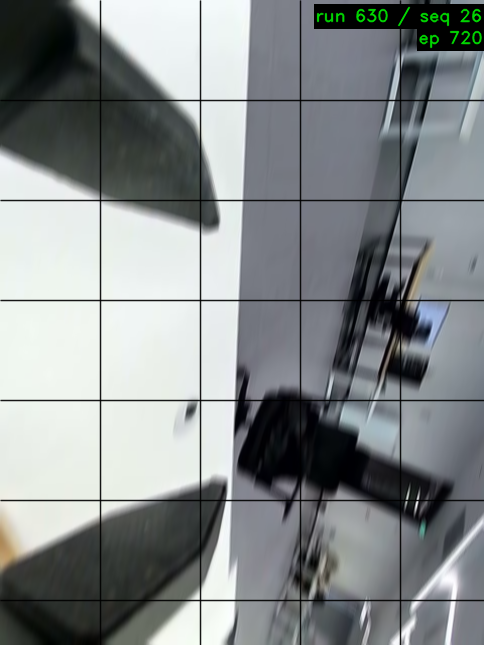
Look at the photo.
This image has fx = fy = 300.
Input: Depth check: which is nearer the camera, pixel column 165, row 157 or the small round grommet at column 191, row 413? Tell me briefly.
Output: Pixel column 165, row 157, by the look of it.
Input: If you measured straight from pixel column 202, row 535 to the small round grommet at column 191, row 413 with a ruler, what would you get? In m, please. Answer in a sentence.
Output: The distance is about 0.505 m.
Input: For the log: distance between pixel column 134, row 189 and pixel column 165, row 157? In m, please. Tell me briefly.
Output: About 0.016 m.
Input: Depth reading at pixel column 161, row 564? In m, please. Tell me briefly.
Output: 0.064 m from the camera.
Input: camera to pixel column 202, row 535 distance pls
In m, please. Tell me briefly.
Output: About 0.073 m.
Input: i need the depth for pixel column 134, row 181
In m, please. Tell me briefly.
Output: Looks like 0.074 m.
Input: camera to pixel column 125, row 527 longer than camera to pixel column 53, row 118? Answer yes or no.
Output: yes
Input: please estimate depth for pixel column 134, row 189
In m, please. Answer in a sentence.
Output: I'd estimate 0.077 m.
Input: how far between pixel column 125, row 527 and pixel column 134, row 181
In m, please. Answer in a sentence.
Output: That's roughly 0.084 m.
